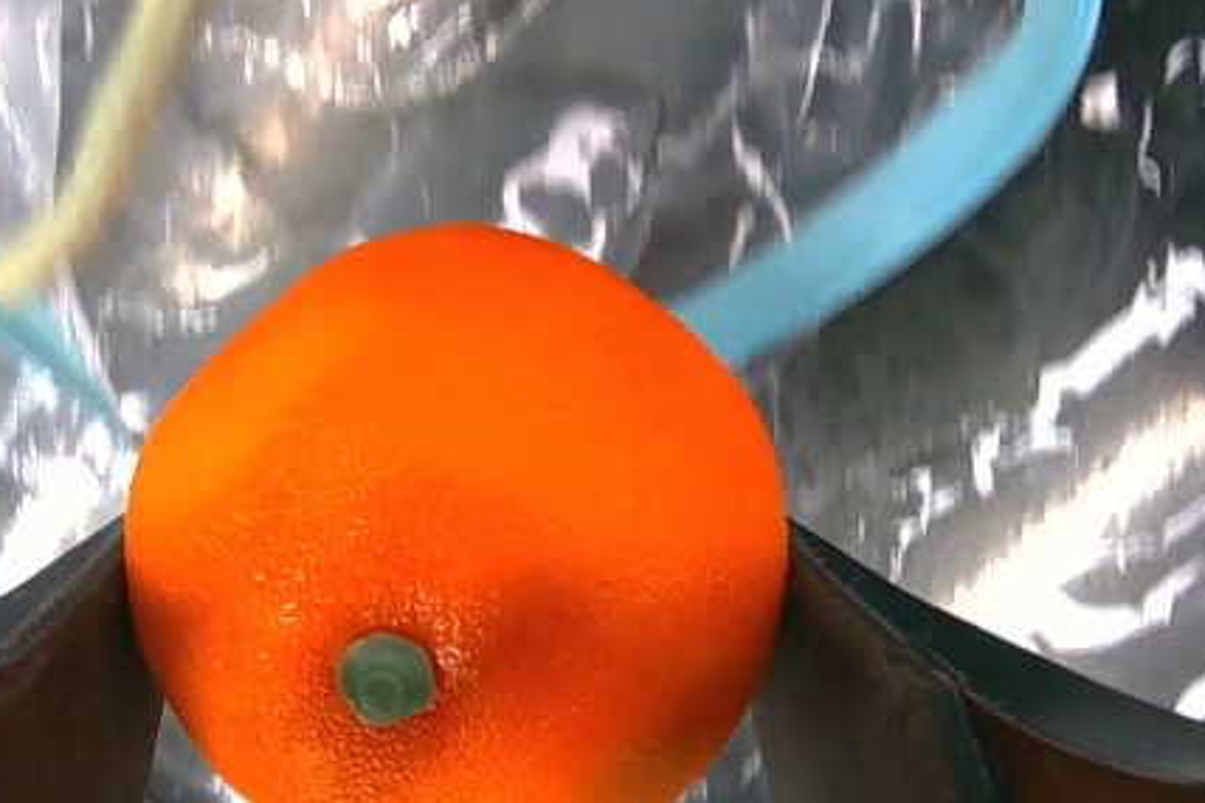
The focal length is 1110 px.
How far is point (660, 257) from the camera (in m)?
0.217
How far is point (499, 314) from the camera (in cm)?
11.0
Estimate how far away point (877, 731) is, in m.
0.096
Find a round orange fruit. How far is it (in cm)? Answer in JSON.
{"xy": [454, 548], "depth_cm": 10.5}
